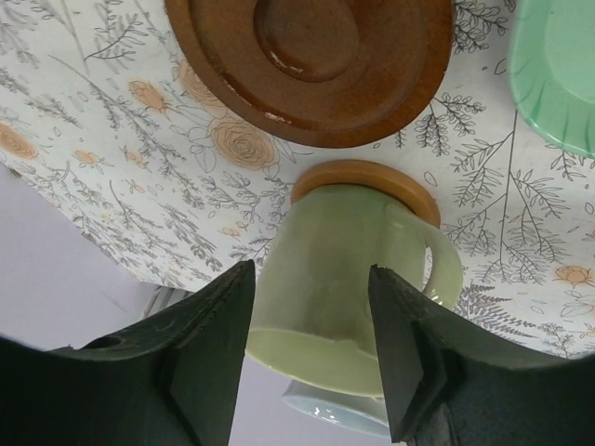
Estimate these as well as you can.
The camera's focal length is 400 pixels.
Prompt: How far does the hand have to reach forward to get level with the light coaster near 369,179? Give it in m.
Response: Looks like 0.070 m.

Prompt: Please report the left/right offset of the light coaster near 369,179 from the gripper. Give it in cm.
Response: Around 2.8 cm to the right.

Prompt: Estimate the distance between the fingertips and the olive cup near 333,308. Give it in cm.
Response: 2.9 cm, roughly.

